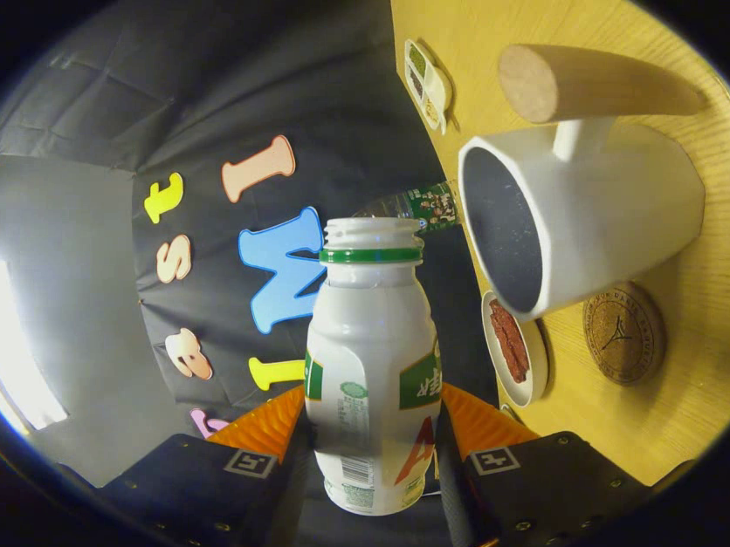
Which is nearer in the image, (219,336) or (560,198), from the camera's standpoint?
(560,198)

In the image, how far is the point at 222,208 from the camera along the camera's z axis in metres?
0.87

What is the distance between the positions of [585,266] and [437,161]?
0.76 meters

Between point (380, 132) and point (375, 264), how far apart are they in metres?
0.80

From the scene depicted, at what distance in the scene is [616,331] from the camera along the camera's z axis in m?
0.12

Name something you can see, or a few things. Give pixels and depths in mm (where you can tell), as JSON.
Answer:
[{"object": "round cork coaster", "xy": [623, 332]}, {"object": "white cup", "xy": [579, 223], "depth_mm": 55}, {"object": "counter", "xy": [719, 311]}, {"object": "open-necked white bottle", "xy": [371, 363], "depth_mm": 91}]

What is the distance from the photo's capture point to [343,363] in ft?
0.31

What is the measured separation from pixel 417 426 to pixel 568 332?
191 mm

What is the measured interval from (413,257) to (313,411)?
81mm

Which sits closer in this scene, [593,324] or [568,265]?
[568,265]

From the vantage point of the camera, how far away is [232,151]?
84.6 centimetres

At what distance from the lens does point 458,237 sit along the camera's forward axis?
71.2cm

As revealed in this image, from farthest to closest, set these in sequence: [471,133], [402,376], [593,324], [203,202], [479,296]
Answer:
[203,202] > [479,296] > [471,133] > [593,324] > [402,376]

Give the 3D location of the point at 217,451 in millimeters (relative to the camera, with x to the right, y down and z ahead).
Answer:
(-47, 64, 64)

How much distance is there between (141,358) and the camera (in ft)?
3.37

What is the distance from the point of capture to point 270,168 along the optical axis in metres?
0.82

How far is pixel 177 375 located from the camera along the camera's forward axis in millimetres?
955

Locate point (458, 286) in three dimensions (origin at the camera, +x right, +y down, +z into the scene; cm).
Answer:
(24.3, 4.0, 71.4)
